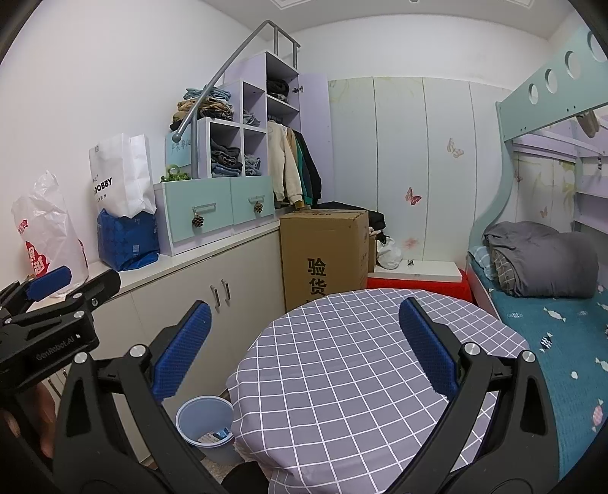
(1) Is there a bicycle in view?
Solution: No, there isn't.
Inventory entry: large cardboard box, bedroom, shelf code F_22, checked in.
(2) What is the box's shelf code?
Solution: The box's shelf code is F_22.
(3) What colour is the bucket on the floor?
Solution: Light blue
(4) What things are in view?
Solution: A table with a checked cloth, a cardboard box, a bed, cabinets, shelves of clothes, bags, a bucket and gripper arms are in view.
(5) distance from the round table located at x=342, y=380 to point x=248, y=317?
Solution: 0.890 meters
